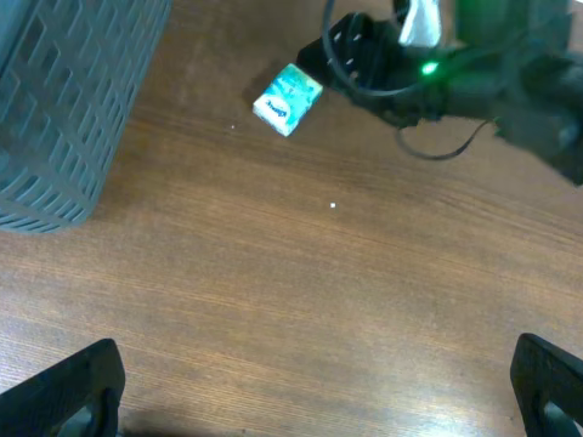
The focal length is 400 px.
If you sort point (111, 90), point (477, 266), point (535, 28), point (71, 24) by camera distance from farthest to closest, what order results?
point (477, 266), point (111, 90), point (71, 24), point (535, 28)

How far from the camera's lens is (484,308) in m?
0.466

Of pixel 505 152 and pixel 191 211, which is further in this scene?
pixel 505 152

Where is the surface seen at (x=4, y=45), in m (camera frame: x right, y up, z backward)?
(-0.144, 0.087, -0.209)

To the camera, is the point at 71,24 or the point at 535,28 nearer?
the point at 535,28

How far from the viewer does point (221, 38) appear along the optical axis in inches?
19.84

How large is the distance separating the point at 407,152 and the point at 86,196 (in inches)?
14.55

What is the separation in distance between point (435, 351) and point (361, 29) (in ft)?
1.157

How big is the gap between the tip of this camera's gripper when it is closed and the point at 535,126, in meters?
0.228

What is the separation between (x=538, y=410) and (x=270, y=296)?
1.205ft

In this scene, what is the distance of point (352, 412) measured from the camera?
16.55 inches

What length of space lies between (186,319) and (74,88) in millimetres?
240

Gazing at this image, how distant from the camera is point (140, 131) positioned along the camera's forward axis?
0.462 meters

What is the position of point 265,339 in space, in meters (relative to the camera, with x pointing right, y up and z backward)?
(-0.027, -0.130, -0.427)

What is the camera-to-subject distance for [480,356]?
45.2 cm

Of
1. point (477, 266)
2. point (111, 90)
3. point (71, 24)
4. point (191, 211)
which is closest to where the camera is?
point (71, 24)

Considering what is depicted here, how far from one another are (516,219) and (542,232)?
0.041m

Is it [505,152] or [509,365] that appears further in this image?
[505,152]

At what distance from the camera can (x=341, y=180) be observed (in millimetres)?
480

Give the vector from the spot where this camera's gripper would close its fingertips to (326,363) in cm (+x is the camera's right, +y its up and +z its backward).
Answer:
(3.2, -12.5, -33.4)

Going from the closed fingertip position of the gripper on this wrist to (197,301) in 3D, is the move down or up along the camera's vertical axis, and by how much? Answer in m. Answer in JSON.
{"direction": "down", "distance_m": 0.054}

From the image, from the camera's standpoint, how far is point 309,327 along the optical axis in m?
0.435

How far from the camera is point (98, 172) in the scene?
41.4 cm

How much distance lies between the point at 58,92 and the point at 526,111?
0.318 meters

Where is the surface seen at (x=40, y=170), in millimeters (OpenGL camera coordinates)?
(-179, 34, -295)

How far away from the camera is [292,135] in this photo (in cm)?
48.5

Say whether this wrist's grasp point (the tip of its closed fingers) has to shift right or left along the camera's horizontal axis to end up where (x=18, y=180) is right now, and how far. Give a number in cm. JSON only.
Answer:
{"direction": "left", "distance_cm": 18.8}
